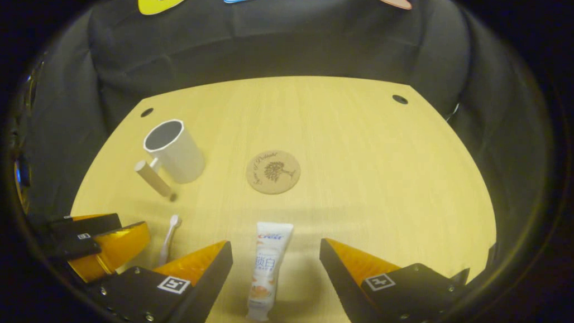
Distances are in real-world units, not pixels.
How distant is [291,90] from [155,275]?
1.813ft

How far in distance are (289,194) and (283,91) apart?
376 mm

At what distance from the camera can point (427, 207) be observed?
0.770 ft

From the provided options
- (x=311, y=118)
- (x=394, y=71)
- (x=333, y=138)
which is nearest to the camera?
(x=333, y=138)

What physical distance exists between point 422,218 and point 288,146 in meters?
0.29

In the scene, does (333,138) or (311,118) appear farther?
(311,118)

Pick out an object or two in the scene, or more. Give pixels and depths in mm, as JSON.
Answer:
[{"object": "coaster", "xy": [272, 171], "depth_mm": 297}, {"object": "toothbrush", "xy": [168, 239], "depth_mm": 202}]

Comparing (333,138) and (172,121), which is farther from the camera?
(333,138)

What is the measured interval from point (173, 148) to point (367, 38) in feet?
2.06

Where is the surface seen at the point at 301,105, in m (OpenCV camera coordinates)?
(0.038, -0.165, 0.443)

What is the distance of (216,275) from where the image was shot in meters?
0.10

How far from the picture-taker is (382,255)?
0.20 meters

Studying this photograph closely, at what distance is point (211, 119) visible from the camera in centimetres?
41.7

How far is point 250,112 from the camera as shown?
1.396ft

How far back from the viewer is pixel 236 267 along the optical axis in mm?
194

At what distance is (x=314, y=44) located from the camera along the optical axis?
1.509 feet

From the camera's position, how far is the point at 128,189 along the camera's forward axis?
26.9cm

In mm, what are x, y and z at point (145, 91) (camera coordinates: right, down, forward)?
(-671, -388, 595)
